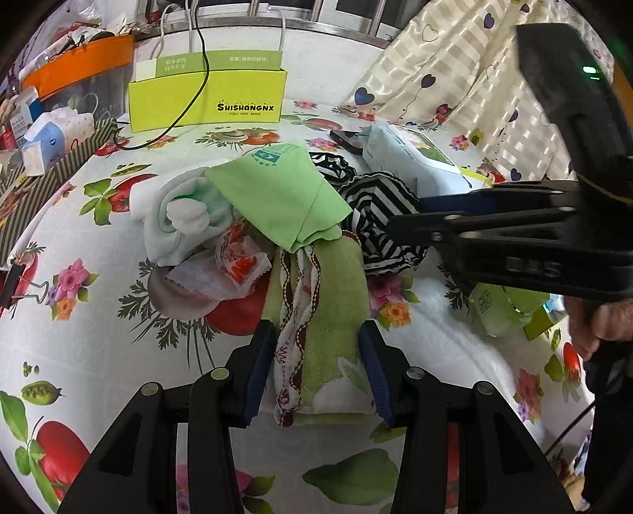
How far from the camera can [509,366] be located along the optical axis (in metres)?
0.145

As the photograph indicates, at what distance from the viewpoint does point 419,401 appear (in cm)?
6.2

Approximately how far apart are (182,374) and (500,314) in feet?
0.702

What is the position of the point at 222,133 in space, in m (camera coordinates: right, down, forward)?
(-0.137, -0.197, 0.305)

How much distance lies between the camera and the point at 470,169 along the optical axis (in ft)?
1.399

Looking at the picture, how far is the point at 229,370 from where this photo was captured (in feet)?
0.257

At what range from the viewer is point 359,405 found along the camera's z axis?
9.8cm

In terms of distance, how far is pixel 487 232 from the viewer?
74 mm

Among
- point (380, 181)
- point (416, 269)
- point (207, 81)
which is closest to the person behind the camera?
point (380, 181)

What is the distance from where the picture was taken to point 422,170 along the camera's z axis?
0.654 feet

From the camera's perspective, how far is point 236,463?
84mm

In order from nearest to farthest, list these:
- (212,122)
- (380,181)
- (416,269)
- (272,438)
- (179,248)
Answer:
(272,438)
(179,248)
(380,181)
(416,269)
(212,122)

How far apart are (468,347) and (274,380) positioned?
0.145 metres

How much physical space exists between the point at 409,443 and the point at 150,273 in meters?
0.172

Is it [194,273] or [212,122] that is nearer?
[194,273]

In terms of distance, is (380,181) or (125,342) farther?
(380,181)

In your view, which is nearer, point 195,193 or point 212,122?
point 195,193

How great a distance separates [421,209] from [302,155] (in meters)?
0.099

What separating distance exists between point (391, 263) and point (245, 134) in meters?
0.288

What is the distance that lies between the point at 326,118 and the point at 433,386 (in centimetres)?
50.5

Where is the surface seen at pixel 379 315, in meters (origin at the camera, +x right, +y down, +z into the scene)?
(0.044, 0.034, 0.157)

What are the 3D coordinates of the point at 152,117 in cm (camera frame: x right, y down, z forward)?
(-27.0, -24.7, 28.0)

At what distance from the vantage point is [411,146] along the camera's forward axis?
221 mm
